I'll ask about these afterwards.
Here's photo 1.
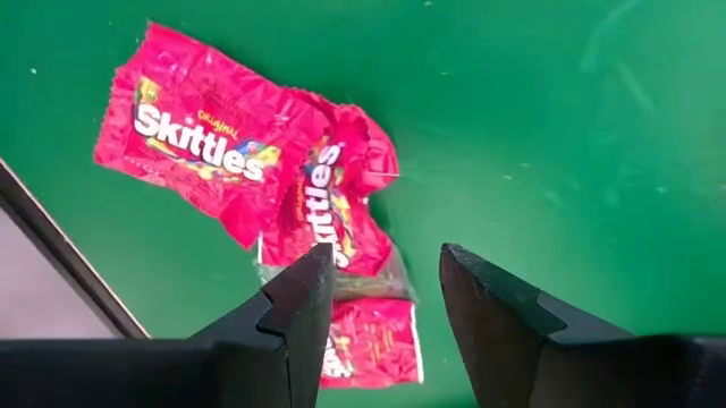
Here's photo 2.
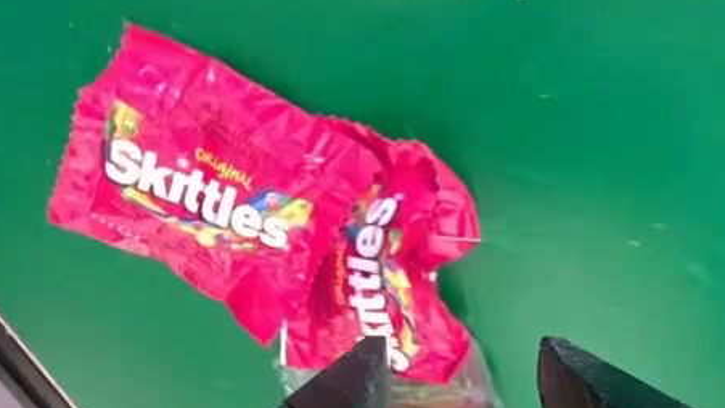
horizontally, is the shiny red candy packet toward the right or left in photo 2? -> left
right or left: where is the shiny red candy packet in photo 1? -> left
